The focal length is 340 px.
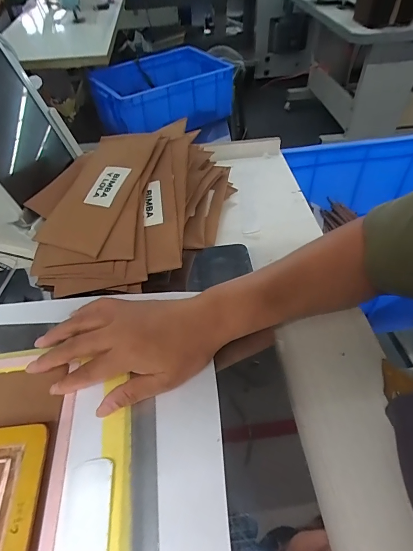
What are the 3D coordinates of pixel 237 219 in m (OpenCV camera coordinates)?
(0.046, -0.084, 0.520)

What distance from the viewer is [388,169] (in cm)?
76.7

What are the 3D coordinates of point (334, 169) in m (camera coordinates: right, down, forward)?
(0.276, -0.228, 0.741)

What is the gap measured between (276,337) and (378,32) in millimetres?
1703

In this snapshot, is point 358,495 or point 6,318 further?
point 6,318

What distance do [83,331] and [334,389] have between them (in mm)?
240

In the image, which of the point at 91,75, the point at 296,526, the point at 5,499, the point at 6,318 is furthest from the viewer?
the point at 91,75

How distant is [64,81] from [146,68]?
15.28 inches

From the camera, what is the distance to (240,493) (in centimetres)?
56.7

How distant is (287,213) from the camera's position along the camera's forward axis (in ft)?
1.719

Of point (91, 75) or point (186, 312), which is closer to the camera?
point (186, 312)

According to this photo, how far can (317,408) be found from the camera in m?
0.318

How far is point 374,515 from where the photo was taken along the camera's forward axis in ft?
0.834

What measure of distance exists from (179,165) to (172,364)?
0.821 ft

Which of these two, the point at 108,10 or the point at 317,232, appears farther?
the point at 108,10

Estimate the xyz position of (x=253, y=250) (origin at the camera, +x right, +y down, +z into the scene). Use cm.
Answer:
(6.4, -3.4, 46.2)

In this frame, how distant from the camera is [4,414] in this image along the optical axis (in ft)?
1.024

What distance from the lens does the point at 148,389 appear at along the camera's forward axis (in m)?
0.297

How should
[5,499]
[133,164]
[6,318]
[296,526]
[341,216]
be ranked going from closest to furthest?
[5,499] → [6,318] → [133,164] → [296,526] → [341,216]

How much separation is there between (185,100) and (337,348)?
1.306 m

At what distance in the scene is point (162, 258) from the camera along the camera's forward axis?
0.384 metres

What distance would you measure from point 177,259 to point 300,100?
2.520m

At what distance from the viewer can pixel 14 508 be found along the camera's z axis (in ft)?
0.809
